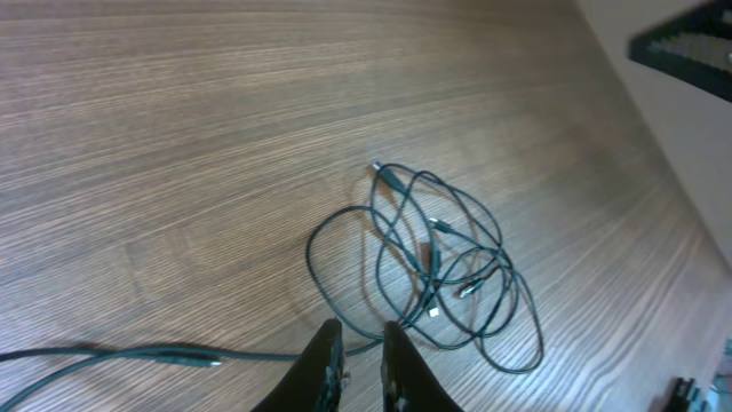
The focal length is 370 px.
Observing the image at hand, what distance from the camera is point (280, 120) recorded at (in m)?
0.348

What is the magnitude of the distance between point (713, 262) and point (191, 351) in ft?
3.059

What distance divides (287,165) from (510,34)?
1.619ft

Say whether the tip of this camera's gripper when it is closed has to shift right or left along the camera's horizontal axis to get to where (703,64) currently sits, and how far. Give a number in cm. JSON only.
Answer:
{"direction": "right", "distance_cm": 20.1}

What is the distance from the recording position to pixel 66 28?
0.281m

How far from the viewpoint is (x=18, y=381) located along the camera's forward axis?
0.208 m

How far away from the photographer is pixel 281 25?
38.5 cm

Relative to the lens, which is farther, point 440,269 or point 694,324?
point 694,324

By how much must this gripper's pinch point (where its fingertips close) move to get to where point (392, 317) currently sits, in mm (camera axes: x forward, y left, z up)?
(243, -25, -67)

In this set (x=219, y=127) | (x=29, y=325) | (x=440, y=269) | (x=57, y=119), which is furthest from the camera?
(x=440, y=269)

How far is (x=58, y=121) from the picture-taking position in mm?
258

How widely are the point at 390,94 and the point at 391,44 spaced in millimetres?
79

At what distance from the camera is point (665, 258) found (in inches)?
24.95

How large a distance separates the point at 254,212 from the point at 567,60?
2.230 ft

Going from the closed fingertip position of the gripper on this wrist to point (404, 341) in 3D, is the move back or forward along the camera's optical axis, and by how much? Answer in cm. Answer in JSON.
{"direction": "back", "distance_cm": 1.7}

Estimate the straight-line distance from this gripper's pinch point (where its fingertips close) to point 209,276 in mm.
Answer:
214

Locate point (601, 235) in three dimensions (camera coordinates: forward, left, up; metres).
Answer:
(0.556, -0.354, -0.043)

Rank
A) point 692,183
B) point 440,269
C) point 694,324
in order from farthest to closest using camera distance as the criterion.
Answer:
point 692,183
point 694,324
point 440,269

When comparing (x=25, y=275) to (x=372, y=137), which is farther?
(x=372, y=137)

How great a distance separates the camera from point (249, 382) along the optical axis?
0.264m

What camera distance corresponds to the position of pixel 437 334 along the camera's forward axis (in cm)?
35.5

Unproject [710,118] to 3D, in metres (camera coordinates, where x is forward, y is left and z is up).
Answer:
(0.722, -0.677, 0.174)

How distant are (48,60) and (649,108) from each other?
3.264 feet

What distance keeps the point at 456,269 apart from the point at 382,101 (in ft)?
0.667

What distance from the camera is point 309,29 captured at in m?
0.402

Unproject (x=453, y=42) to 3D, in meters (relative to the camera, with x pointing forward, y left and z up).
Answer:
(0.529, -0.124, 0.235)

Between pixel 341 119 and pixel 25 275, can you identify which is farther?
pixel 341 119
